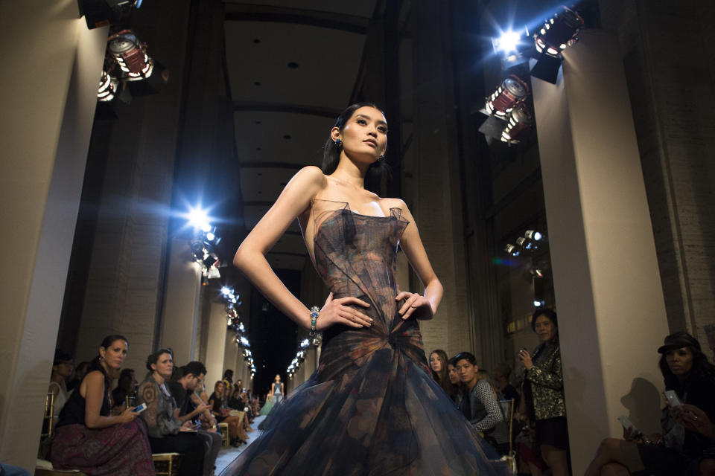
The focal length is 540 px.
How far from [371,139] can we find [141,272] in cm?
688

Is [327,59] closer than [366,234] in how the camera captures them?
No

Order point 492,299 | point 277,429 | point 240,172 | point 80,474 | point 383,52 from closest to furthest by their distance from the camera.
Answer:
1. point 277,429
2. point 80,474
3. point 492,299
4. point 383,52
5. point 240,172

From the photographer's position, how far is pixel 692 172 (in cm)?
384

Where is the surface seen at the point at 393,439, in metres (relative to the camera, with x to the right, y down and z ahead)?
(0.07, 0.41, 1.10)

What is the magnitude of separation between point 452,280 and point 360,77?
8732 millimetres

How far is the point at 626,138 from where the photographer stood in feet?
12.4

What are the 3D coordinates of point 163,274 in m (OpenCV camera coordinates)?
(-3.12, 0.58, 8.69)

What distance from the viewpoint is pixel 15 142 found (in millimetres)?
2971

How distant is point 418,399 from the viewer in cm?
120

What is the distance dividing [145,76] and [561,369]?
426 cm

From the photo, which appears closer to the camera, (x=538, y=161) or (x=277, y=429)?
(x=277, y=429)

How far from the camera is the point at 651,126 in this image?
3965mm

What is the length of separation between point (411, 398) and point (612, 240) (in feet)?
9.16

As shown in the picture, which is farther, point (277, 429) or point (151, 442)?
point (151, 442)

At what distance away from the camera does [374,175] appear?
1937mm

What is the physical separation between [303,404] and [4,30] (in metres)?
3.17

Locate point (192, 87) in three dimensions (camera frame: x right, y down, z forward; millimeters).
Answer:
(-3431, -3136, 11227)

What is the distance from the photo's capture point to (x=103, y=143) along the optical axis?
25.5 ft

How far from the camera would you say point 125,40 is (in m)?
4.52

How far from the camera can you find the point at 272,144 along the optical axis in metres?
20.1

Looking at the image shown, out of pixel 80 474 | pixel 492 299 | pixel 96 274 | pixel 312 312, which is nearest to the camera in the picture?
pixel 312 312

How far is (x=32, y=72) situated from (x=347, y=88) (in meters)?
13.9
